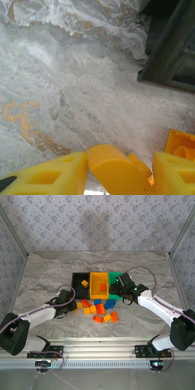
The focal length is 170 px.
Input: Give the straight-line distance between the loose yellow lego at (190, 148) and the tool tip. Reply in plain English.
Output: The loose yellow lego at (190, 148) is 45 millimeters away.
